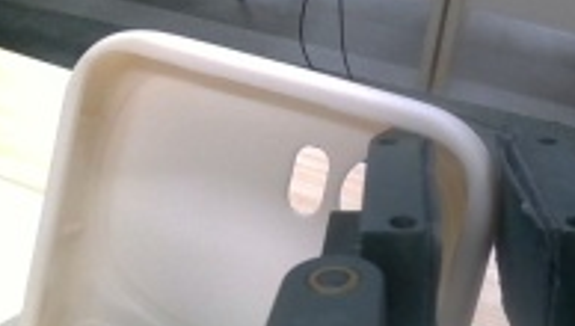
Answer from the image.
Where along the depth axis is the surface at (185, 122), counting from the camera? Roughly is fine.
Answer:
Approximately 13 centimeters.
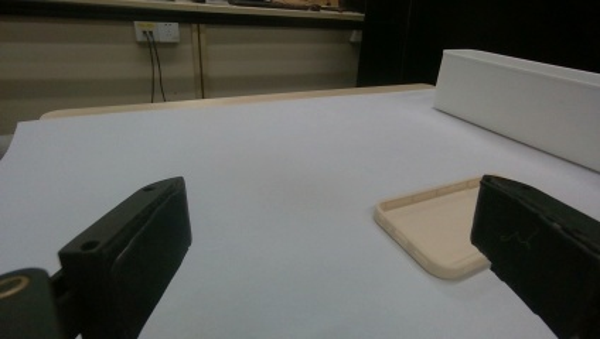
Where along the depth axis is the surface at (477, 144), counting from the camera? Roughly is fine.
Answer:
Approximately 41 centimeters.
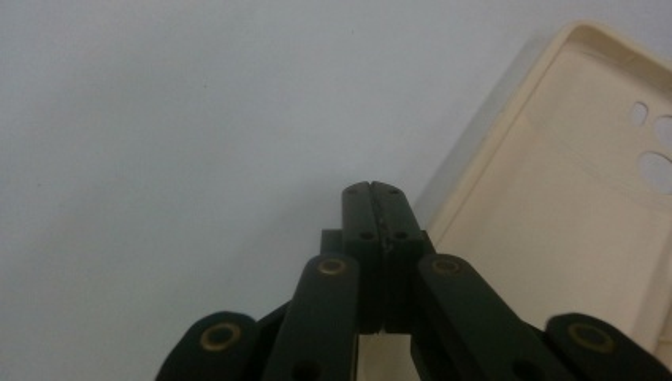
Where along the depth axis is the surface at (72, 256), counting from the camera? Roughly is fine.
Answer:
Approximately 10 centimeters.
